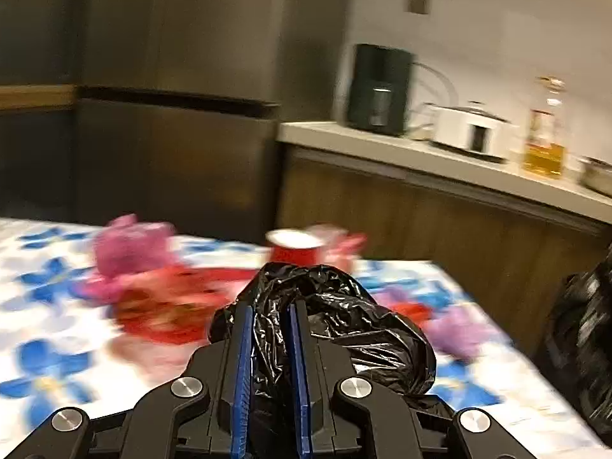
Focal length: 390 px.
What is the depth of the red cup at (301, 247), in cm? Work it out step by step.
Actual size ≈ 5.1 cm
Endpoints: (270, 247), (322, 247)
Size in pixels = 322 − 270 = 52 px
Depth = focal length × actual size / size in pixels = 390 × 5.1 / 52 = 38.2 cm
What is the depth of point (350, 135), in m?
0.963
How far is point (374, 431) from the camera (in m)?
0.061
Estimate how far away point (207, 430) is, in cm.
6.8
